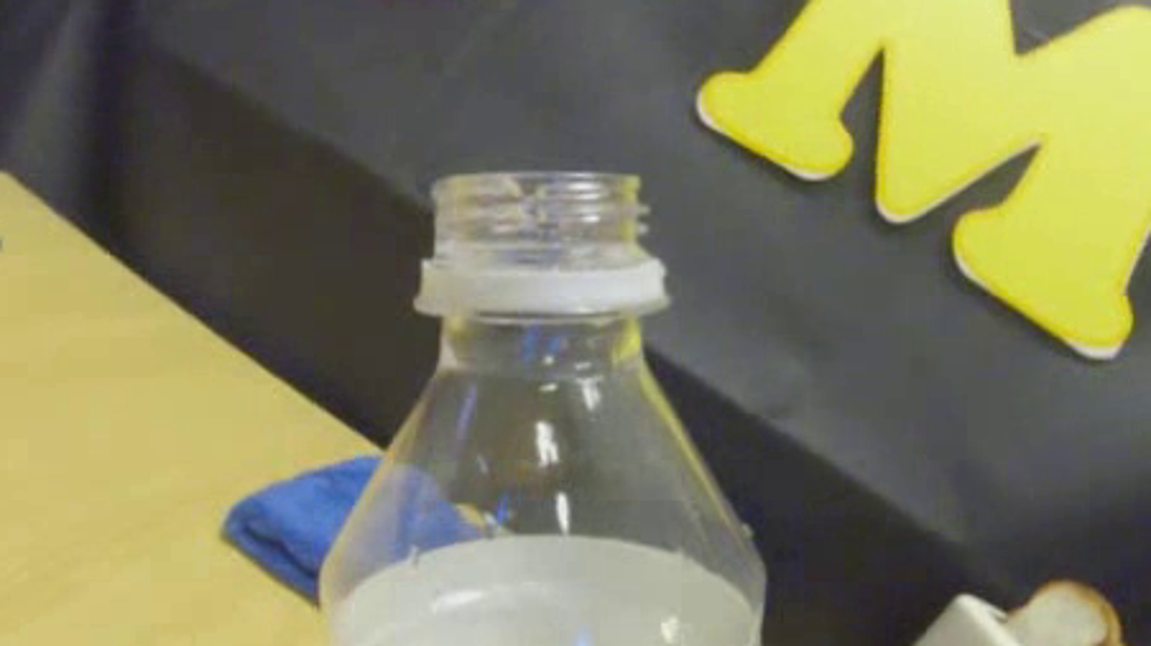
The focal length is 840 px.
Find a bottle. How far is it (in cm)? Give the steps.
Pixel: (542, 570)
Opposite edges: (330, 617), (759, 617)
Size in the image = 759 − 330 = 429 px
True size ≈ 5.5 cm
Distance from the camera = focal length × true size ÷ size in the image = 840 × 5.5 ÷ 429 = 10.8 cm
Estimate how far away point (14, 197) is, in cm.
61.1
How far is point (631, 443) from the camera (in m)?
0.10
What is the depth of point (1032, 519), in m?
0.50
